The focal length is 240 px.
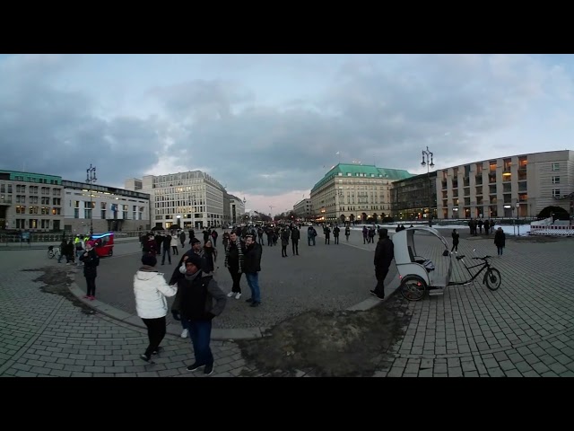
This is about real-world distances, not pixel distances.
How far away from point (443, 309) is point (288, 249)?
15.2 metres

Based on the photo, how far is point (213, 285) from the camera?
3.56m

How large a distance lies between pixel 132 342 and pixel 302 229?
71.5m

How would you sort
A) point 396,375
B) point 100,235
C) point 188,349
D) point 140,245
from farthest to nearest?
point 140,245 > point 100,235 > point 188,349 > point 396,375

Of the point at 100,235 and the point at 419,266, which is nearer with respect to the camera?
the point at 419,266

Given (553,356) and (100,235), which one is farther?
(100,235)

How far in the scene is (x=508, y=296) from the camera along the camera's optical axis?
632 centimetres

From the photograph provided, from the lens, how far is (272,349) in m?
4.09

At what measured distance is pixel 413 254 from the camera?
729 cm

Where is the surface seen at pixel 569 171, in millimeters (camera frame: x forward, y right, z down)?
(60156, 69386, -10700)

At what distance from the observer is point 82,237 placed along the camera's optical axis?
1825 cm

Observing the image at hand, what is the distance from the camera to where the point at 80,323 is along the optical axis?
5.32m

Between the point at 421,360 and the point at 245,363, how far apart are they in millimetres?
2644

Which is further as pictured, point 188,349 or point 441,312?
point 441,312

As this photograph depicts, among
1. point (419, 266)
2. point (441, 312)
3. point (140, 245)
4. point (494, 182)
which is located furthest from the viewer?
point (494, 182)

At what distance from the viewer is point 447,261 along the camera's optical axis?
40.7 ft

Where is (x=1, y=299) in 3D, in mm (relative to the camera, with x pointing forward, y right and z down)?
(7227, -8441, 2478)

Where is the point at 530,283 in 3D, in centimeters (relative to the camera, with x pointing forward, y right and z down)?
(749, 746, 207)

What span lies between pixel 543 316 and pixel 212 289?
21.3 feet

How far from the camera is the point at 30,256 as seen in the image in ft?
62.0

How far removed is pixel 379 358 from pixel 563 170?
8857 cm

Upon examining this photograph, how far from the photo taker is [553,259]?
37.6ft

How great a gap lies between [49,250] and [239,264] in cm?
1898
